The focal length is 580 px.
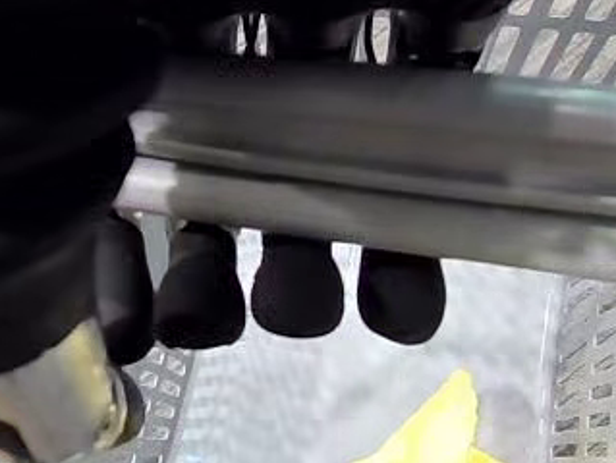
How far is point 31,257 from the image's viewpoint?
0.055m

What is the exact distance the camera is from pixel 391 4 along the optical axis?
8.9 cm

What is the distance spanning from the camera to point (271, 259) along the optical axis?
115 mm

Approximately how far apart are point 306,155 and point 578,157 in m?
0.038

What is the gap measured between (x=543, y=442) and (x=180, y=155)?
30.6 cm

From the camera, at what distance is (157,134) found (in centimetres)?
9.4

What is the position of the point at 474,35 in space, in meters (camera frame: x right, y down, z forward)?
(0.025, -0.030, 0.099)

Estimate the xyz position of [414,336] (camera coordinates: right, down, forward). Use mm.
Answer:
(21, 21, 120)

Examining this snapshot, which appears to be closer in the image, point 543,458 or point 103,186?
point 103,186

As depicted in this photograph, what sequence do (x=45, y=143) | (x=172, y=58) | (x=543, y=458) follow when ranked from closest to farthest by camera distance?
(x=45, y=143), (x=172, y=58), (x=543, y=458)

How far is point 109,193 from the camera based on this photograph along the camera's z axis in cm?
6.3

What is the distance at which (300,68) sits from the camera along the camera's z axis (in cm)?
9.1

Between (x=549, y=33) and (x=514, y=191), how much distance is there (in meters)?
0.244

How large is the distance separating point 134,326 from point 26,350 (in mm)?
45

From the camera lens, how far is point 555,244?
10.0 cm

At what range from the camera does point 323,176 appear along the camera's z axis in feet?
0.317

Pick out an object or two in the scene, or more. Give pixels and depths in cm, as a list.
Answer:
- basket handle [504, 166]: 9.3 cm

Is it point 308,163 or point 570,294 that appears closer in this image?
point 308,163
